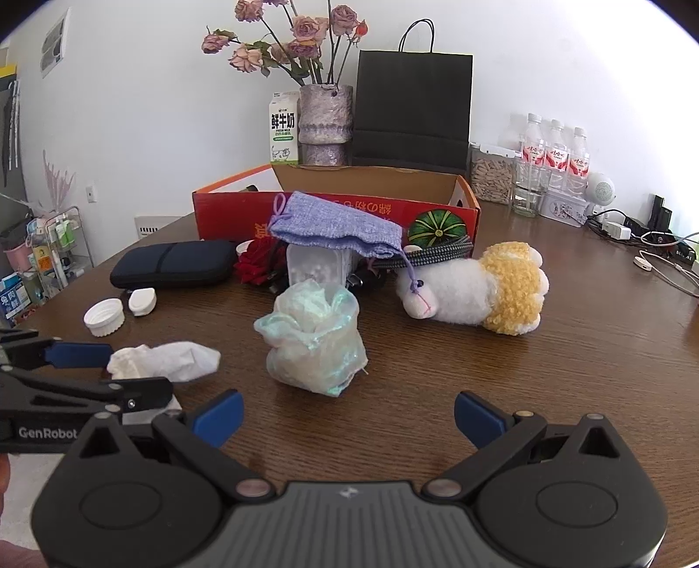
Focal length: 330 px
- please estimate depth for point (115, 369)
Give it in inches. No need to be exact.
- I'd say 7 in.
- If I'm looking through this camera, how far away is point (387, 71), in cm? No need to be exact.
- About 56 cm from the camera.
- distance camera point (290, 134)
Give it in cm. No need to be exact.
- The camera is 70 cm from point (290, 134).
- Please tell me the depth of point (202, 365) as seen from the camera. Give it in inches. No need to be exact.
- Approximately 7 in.
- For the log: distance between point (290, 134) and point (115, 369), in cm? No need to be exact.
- The distance is about 72 cm.
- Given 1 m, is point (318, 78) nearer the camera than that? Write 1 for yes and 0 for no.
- 1
